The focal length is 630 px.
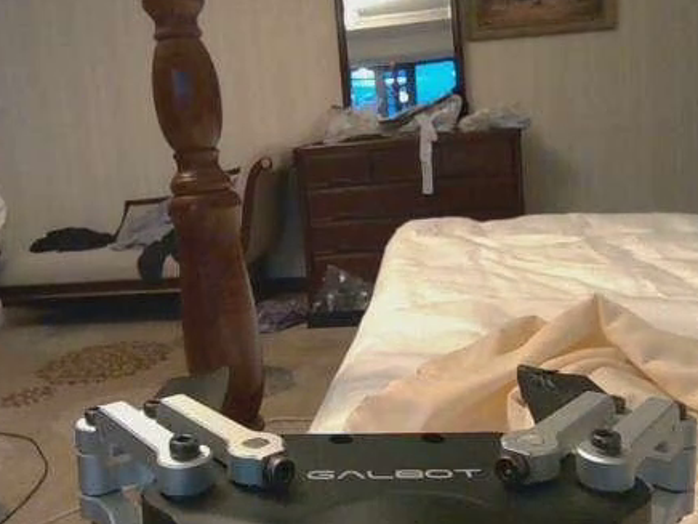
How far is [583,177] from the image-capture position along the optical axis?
3.676 m

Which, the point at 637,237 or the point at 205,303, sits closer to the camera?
the point at 205,303

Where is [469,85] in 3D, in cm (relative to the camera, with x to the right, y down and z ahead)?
(70.5, -102.9, 364.3)

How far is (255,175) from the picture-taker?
3.091 m

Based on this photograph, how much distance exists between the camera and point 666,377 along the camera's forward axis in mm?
446

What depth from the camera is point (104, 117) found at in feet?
12.941

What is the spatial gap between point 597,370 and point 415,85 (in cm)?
336.5

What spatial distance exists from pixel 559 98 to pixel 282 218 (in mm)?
1761

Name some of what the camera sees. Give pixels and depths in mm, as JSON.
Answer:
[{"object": "cream fabric", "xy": [594, 354], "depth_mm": 476}]

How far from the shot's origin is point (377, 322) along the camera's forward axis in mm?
931

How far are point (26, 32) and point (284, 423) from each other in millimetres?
3259

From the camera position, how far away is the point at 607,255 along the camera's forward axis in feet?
4.023

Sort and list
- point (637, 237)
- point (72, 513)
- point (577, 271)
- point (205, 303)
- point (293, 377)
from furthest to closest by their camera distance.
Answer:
point (293, 377) > point (72, 513) > point (637, 237) > point (577, 271) > point (205, 303)

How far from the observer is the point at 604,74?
354.8 centimetres

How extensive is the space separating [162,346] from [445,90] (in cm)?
210.4

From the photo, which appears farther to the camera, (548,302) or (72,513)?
(72,513)

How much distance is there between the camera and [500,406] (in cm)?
47.5

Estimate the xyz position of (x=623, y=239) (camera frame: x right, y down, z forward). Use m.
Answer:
(0.609, -0.051, 1.402)
